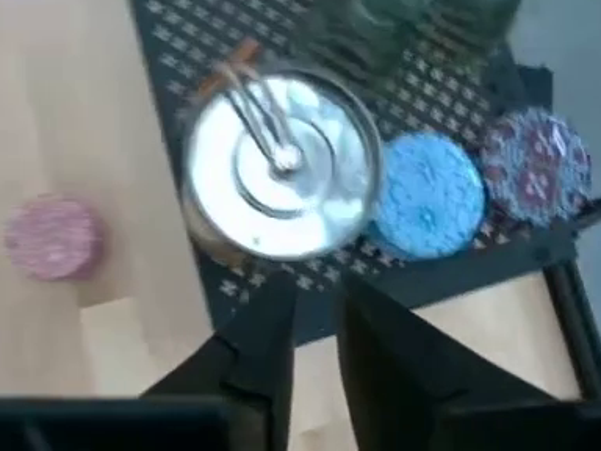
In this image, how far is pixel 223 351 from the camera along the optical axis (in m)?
0.07

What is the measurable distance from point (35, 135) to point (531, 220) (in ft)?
1.16

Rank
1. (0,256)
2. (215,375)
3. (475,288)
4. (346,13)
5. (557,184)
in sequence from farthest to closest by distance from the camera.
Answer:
(0,256), (475,288), (557,184), (346,13), (215,375)

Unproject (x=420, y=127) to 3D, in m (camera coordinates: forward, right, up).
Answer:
(0.301, 0.070, 0.058)

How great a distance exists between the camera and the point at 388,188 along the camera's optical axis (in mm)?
251

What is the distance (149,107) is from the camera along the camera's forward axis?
40.3cm

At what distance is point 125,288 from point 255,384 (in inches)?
13.81

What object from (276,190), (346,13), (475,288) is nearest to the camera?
(276,190)

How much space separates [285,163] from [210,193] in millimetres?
30

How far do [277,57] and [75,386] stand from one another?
28.0cm

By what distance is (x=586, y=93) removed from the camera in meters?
1.46

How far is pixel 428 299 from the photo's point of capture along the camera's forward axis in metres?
0.29

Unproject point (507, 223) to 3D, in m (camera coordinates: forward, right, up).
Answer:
(0.301, 0.120, 0.002)

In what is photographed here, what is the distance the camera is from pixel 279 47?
288 mm

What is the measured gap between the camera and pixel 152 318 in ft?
1.27

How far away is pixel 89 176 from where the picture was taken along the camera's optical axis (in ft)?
1.27

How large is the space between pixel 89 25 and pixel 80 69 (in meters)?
0.04

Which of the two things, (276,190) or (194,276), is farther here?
(194,276)

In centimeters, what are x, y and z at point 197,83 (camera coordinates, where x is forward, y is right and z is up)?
(27.6, -5.7, 7.8)

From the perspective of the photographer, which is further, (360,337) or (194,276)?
(194,276)

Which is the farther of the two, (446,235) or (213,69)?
(213,69)

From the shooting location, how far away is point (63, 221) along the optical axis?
0.35 metres

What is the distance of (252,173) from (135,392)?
26.5 cm
